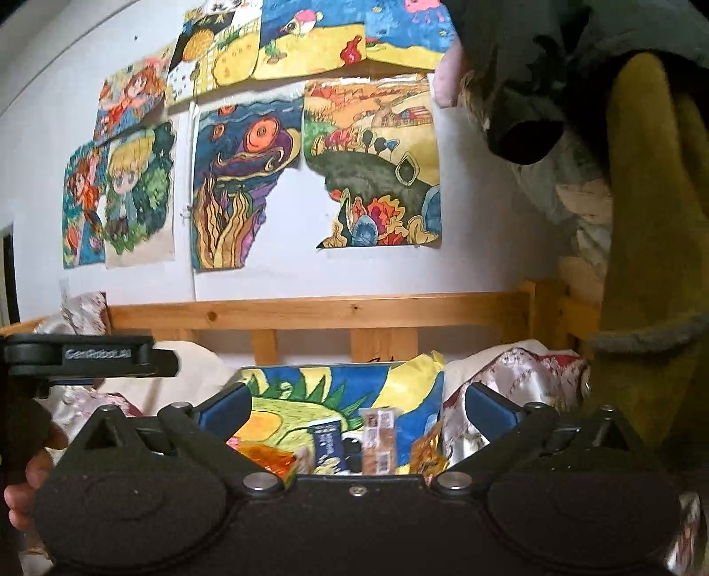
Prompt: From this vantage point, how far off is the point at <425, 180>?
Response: It's about 59.3 cm away.

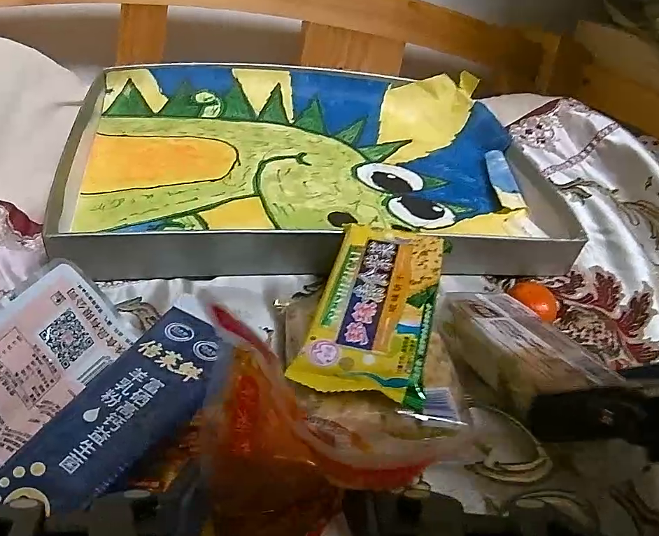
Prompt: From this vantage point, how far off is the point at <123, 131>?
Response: It's about 39.9 cm away.

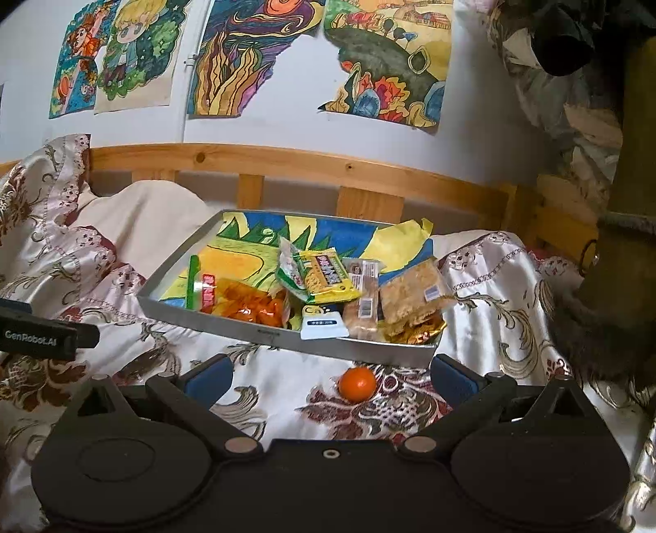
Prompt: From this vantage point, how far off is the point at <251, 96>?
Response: It's about 52.8 cm away.

